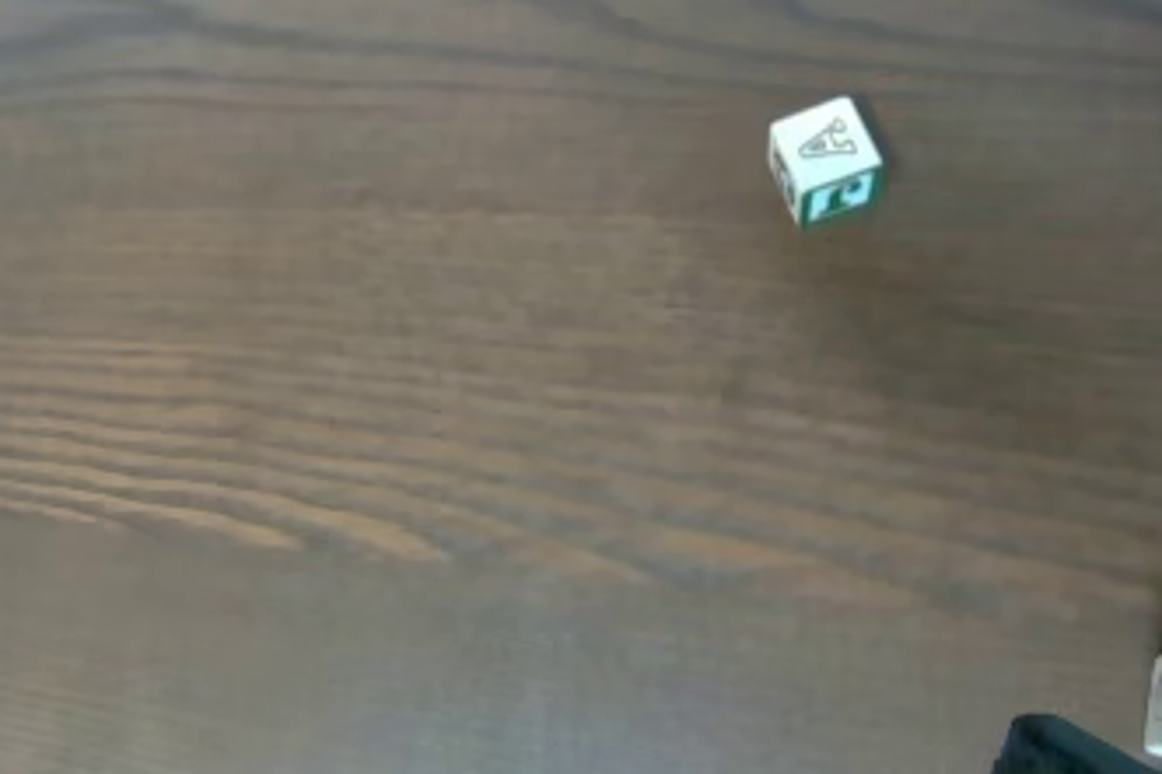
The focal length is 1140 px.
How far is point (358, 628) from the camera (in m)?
0.416
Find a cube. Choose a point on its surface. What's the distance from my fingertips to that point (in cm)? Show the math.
Where the fingertips would meet: at (438, 771), depth ≈ 9.5 cm
Cube: at (827, 159), depth ≈ 39.7 cm
Ahead = object depth − fingertip depth = 39.7 − 9.5 = 30.2 cm
Right of the fingertips ≈ 13.3 cm
Down from the fingertips ≈ -10.7 cm
Straight-line distance = √(ahead² + right² + down²) = √(30.2² + 13.3² + (-10.7)²) = 34.7 cm
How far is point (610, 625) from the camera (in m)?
0.393
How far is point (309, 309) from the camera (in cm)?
46.6
